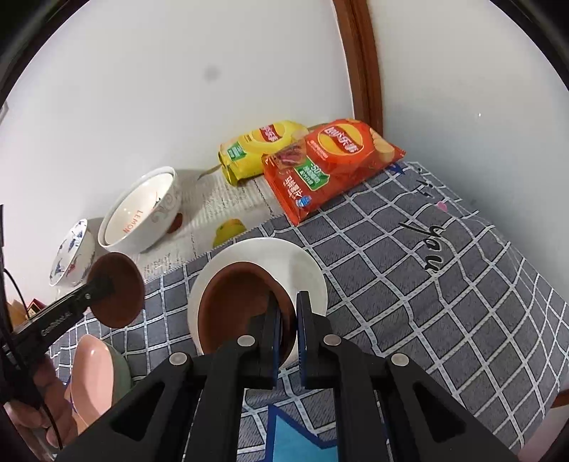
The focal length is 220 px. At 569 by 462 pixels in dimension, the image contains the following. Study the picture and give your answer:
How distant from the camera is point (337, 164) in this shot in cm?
26.7

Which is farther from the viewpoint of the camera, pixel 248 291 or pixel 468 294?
pixel 468 294

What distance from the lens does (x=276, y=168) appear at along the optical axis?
11.31 inches

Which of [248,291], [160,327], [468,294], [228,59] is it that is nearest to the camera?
[248,291]

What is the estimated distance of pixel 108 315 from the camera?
0.145 meters

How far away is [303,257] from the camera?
188 mm

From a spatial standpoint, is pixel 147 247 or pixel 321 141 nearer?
pixel 321 141

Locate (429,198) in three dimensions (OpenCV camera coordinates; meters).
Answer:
(0.199, -0.062, 0.260)

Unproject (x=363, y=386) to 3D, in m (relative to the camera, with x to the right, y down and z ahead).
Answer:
(0.022, 0.042, 0.051)

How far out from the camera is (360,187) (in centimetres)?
29.8

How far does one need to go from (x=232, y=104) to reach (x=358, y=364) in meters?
0.468

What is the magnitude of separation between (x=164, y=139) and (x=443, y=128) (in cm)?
55.3

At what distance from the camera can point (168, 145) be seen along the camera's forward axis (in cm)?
37.3

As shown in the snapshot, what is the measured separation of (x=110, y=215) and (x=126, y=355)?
0.289 metres

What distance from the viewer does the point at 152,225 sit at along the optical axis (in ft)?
0.933

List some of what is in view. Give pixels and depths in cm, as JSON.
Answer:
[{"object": "white bowl", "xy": [306, 270], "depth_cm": 18.4}]

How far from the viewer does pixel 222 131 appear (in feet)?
1.324

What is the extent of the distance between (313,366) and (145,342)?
27.0cm
